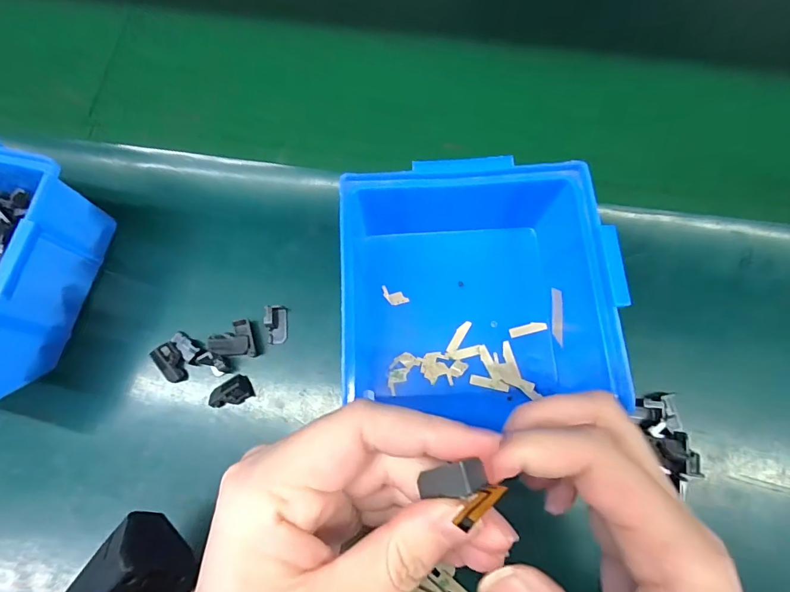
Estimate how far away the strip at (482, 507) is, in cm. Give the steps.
Edges: (457, 527), (501, 484)
Physical span ≈ 1.7 cm
Span in pixels = √((501 − 457)² + (527 − 484)²) = 62 px
Focal length ≈ 440 px
Distance from the camera = focal length × physical span ÷ span in pixels = 440 × 1.7 ÷ 62 = 12.1 cm
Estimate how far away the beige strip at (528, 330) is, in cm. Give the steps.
Edges: (509, 334), (546, 324)
Physical span ≈ 2.2 cm
Span in pixels = √((546 − 509)² + (334 − 324)²) = 38 px
Distance from the camera = focal length × physical span ÷ span in pixels = 440 × 2.2 ÷ 38 = 25.5 cm
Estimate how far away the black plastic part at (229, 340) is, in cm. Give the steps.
Edges: (205, 343), (255, 343)
Physical span ≈ 2.8 cm
Span in pixels = 255 − 205 = 50 px
Distance from the camera = focal length × physical span ÷ span in pixels = 440 × 2.8 ÷ 50 = 24.6 cm
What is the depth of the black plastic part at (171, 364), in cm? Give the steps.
Edges: (158, 345), (184, 381)
Physical span ≈ 2.5 cm
Span in pixels = √((184 − 158)² + (381 − 345)²) = 44 px
Distance from the camera = focal length × physical span ÷ span in pixels = 440 × 2.5 ÷ 44 = 25.0 cm
